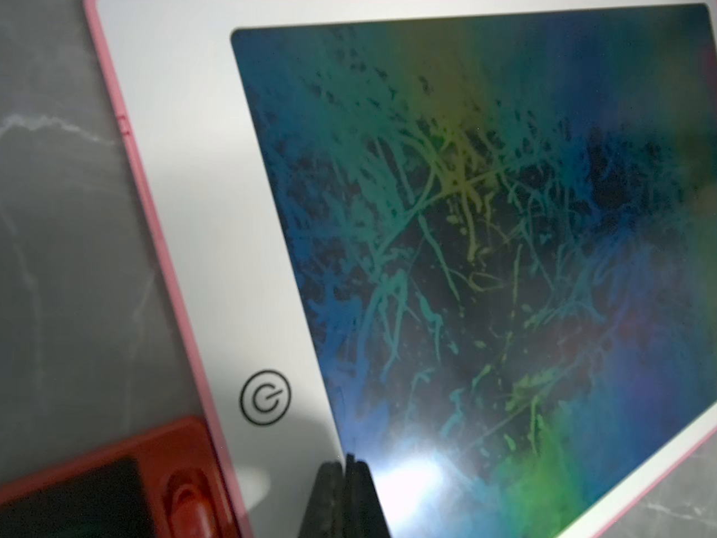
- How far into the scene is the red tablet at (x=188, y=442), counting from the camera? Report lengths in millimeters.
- The camera is 85 mm from the red tablet at (x=188, y=442).
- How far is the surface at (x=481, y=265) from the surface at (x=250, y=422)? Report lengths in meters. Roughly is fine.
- Best guess: 0.08 m.
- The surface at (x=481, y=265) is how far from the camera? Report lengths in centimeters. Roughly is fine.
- The surface at (x=481, y=265) sits about 12 cm away.
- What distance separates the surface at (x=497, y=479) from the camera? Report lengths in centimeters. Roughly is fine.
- Somewhere near 12 cm.
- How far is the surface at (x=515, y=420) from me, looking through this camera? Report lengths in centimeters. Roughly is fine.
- About 12 cm.
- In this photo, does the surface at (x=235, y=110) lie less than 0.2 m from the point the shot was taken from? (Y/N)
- Y
